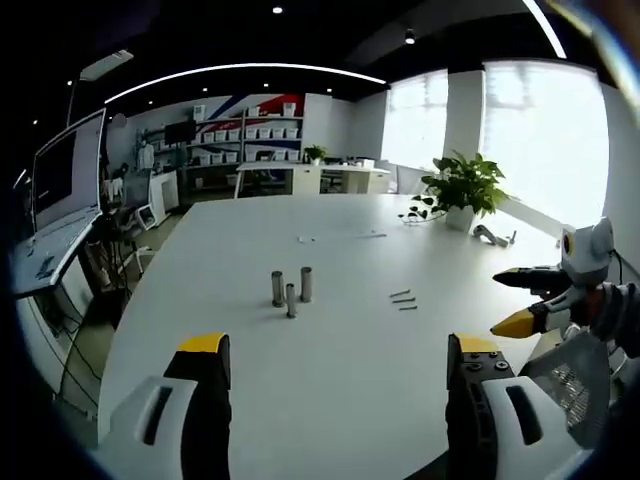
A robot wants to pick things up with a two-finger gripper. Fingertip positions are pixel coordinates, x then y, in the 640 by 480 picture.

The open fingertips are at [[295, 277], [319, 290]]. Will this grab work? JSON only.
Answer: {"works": true}

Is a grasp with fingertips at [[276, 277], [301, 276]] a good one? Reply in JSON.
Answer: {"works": false, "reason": "misses"}

